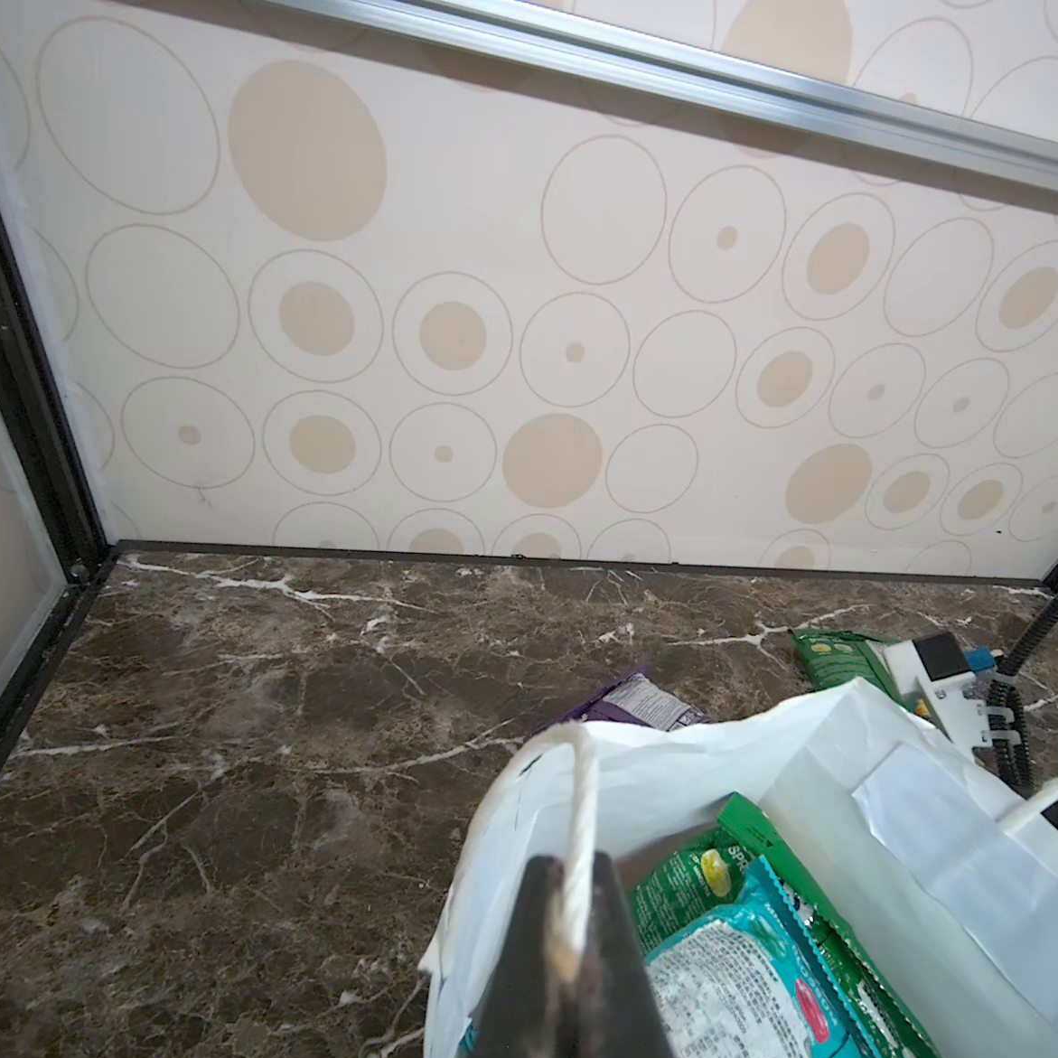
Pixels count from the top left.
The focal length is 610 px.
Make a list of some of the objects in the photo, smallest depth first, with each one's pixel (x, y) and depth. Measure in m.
- green snack packet: [706, 873], 0.260 m
- purple snack packet: [632, 698], 0.504 m
- green snack packet: [829, 659], 0.594 m

